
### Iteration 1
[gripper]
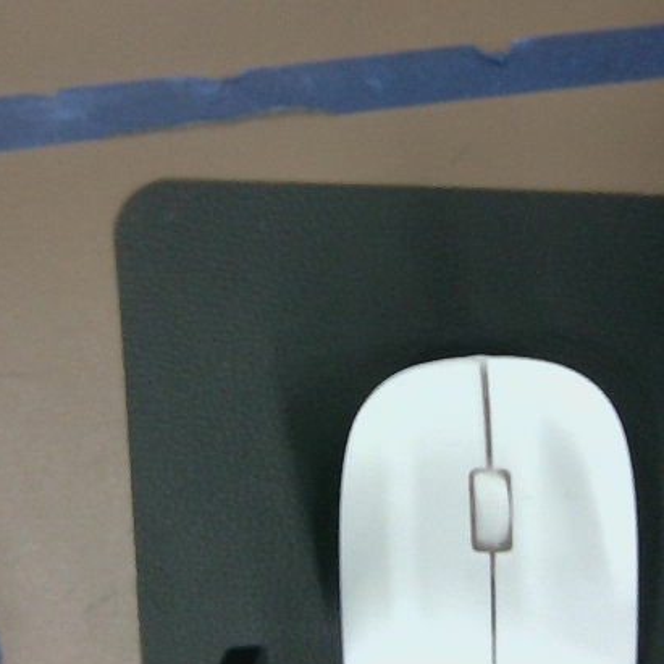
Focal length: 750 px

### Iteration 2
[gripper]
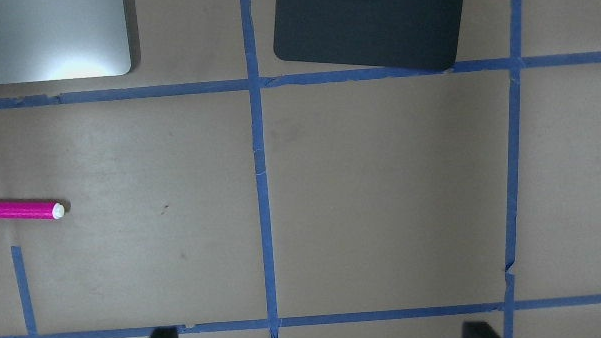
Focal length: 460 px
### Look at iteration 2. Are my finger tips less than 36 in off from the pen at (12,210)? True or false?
True.

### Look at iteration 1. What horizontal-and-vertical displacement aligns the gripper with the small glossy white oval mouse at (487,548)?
Left 0.1 in, then up 1.1 in.

